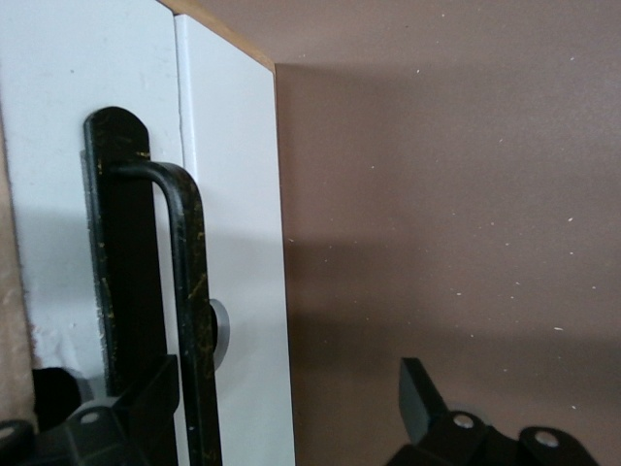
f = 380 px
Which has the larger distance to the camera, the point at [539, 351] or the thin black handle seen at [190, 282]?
It would be the point at [539, 351].
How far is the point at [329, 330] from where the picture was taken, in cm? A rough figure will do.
Roughly 29 cm.
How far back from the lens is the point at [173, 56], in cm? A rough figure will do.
18 cm, roughly.
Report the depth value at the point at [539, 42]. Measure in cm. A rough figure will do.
I'd estimate 23 cm.
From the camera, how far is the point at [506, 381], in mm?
Depth: 253 mm.
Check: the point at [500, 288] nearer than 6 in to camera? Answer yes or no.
no
